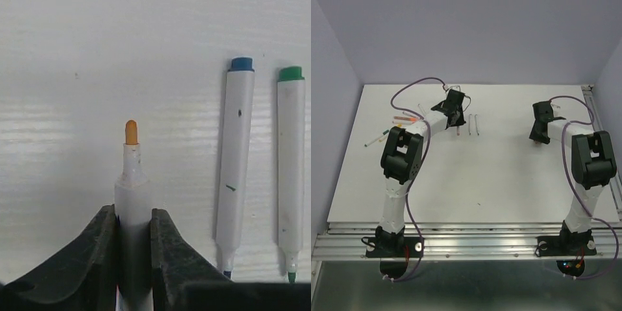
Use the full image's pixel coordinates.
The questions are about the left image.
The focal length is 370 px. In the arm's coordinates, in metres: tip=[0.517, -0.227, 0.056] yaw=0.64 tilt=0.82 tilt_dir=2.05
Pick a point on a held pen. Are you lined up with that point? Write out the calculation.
Held pen: pixel (133, 191)
Where the gripper would land, going straight down: (135, 213)
Offset right in the image ≈ -0.004 m
Offset up in the image ≈ 0.013 m
Image right, in the arm's axes = (cos(yaw), sin(yaw)) = (cos(0.64), sin(0.64)) = (0.802, 0.597)
Image up, in the arm's axes = (-sin(yaw), cos(yaw)) = (-0.597, 0.802)
Move = offset right × image right + offset up × image up = -0.004 × (0.802, 0.597) + 0.013 × (-0.597, 0.802) = (-0.011, 0.008) m
Goal = tip + move = (0.517, -0.227) + (-0.011, 0.008) = (0.506, -0.219) m
Distance to move = √((-0.011)² + 0.008²) = 0.014 m
Lined up (within 0.02 m)? 0.014 < 0.02, so yes
